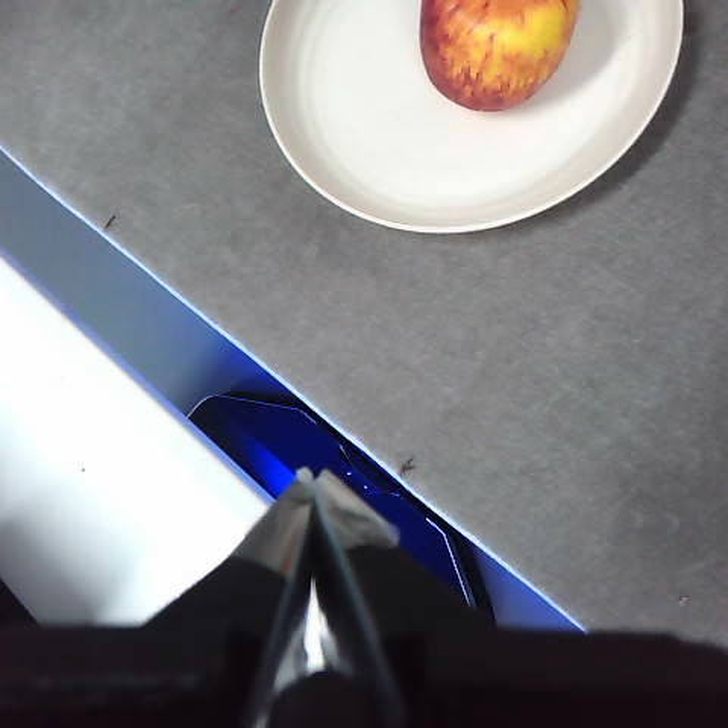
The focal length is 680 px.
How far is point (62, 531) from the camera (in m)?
0.389
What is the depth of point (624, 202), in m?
0.328
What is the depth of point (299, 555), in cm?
10.3
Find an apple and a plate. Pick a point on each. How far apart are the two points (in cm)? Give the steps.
Apple: at (496, 46), depth ≈ 29.2 cm
Plate: at (425, 138), depth ≈ 35.8 cm
Difference in the image plane ≈ 2.6 cm
Depth difference = 35.8 - 29.2 = 6.6 cm
Straight-line distance = √(difference in the image plane² + depth difference²) = √(2.6² + 6.6²) = 7.1 cm
